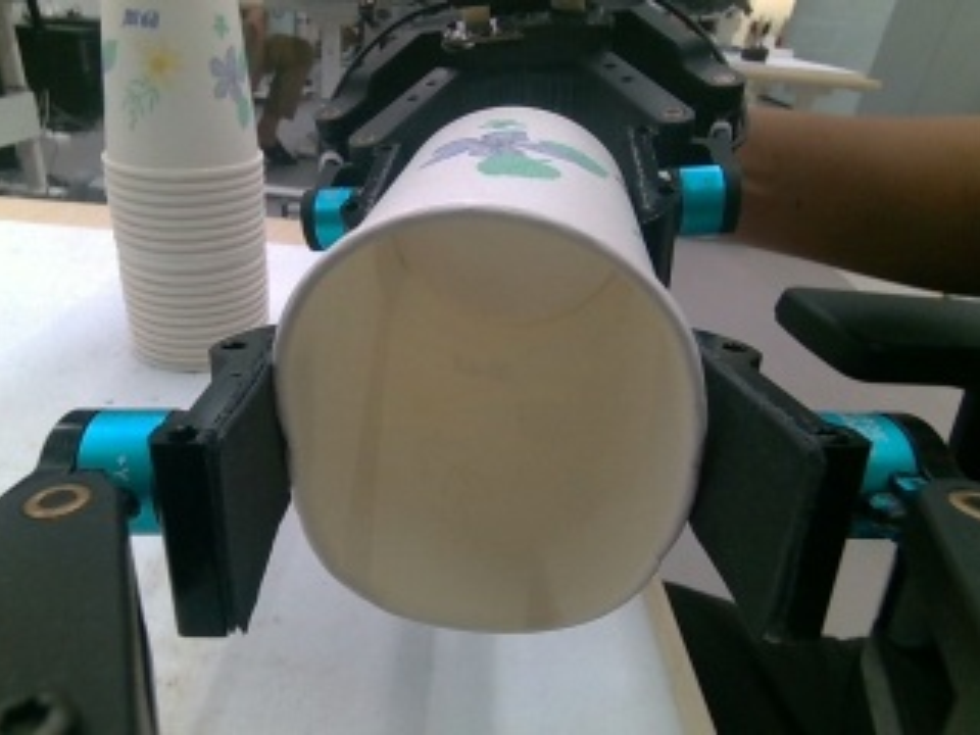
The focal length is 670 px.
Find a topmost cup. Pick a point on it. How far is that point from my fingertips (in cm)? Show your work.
Where the fingertips would meet: pixel (473, 411), depth ≈ 11.4 cm
Topmost cup: pixel (179, 102), depth ≈ 27.3 cm
Ahead = object depth - fingertip depth = 27.3 - 11.4 = 15.9 cm
Right of the fingertips ≈ -10.8 cm
Down from the fingertips ≈ -11.7 cm
Total distance = √(ahead² + right² + down²) = √(15.9² + (-10.8)² + (-11.7)²) = 22.5 cm
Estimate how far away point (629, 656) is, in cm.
20.7
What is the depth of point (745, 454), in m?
0.082
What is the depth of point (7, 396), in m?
0.304
